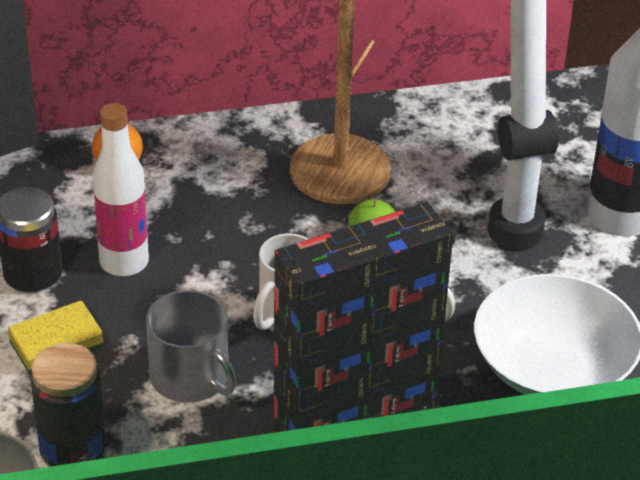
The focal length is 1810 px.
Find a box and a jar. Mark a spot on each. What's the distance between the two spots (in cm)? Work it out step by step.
Box: at (361, 320), depth ~ 186.7 cm
Jar: at (29, 239), depth ~ 210.1 cm
Difference in the image plane ~ 39.0 cm
Depth difference = 210.1 - 186.7 = 23.4 cm
Straight-line distance = sqrt(difference in the image plane**2 + depth difference**2) = sqrt(39.0**2 + 23.4**2) = 45.5 cm
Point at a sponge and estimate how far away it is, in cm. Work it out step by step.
Pixel: (55, 331)
Edge pixels: (15, 351), (95, 321)
Size in pixels = sqrt((95 - 15)**2 + (351 - 321)**2) = 85 px
Real size ~ 9.7 cm
Distance from the camera = focal length * real size / size in pixels = 1810 * 9.7 / 85 = 206.6 cm
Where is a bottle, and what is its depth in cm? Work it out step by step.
Pixel: (119, 198)
Edge pixels: (94, 191), (144, 187)
Size in pixels = sqrt((144 - 94)**2 + (191 - 187)**2) = 50 px
Real size ~ 5.8 cm
Distance from the camera = focal length * real size / size in pixels = 1810 * 5.8 / 50 = 210.0 cm
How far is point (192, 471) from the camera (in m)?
1.687
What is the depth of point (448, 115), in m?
2.431
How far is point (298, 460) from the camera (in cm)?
171.0
